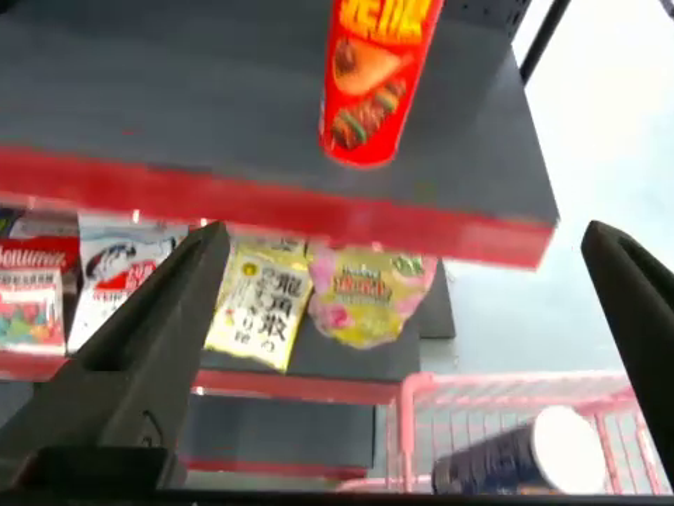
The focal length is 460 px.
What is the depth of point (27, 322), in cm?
63.1
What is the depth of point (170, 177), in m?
0.311
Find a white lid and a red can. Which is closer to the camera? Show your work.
White lid: pixel (570, 451), depth ≈ 37.6 cm
Red can: pixel (369, 78), depth ≈ 27.9 cm
Comparison: 27.9 < 37.6
Closer to the camera: red can
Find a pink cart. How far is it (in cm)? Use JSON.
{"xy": [483, 387], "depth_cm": 47.9}
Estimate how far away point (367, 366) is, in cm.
68.4
